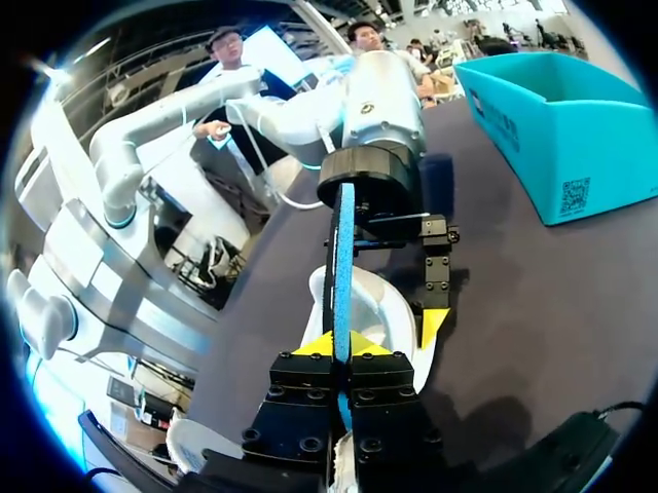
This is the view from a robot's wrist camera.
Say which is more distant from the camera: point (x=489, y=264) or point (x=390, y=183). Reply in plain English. My answer is point (x=489, y=264).
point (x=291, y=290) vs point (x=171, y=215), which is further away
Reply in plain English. It's point (x=171, y=215).
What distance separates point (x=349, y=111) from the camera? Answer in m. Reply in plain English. Somewhere near 0.212 metres.
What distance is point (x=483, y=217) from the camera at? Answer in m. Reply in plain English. The depth is 0.226 metres.
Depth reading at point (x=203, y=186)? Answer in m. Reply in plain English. Close to 2.532 metres.
